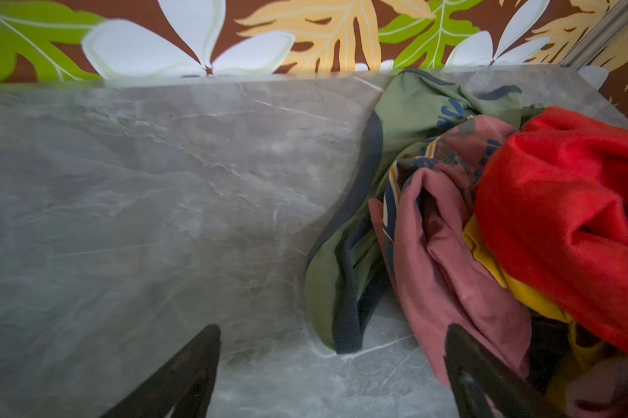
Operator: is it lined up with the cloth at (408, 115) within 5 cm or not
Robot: no
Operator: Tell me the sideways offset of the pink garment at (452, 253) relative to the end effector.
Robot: Probably 8.0 cm right.
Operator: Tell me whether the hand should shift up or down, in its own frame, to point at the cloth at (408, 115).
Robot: In gripper coordinates, pointing straight at the cloth at (408, 115) requires the gripper to move up.
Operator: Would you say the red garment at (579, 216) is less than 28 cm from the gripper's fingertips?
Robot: yes
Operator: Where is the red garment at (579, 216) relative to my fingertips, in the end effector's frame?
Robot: Go 10.4 cm right, 4.0 cm up and 2.3 cm forward.
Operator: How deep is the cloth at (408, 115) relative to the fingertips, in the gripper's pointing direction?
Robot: About 24.4 cm along the axis.
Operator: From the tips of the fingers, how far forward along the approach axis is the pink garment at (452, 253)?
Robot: Approximately 6.3 cm.
